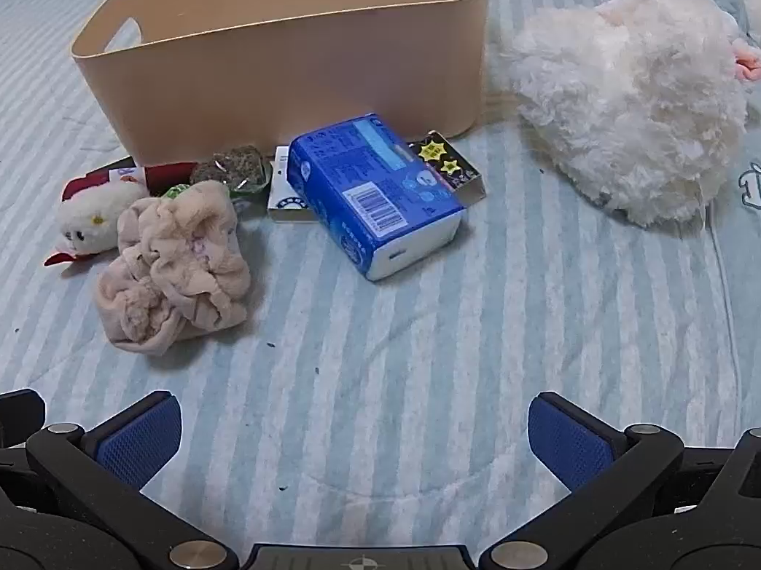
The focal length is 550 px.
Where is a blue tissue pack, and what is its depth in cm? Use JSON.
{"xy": [377, 193], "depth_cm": 31.3}
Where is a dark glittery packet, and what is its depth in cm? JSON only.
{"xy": [235, 167], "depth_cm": 35.3}
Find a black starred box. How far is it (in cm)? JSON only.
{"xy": [450, 165], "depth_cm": 34.5}
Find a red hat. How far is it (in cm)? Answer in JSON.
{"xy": [165, 179], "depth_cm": 35.7}
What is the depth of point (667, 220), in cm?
33.3
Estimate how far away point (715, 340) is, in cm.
27.8
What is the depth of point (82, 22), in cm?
59.9
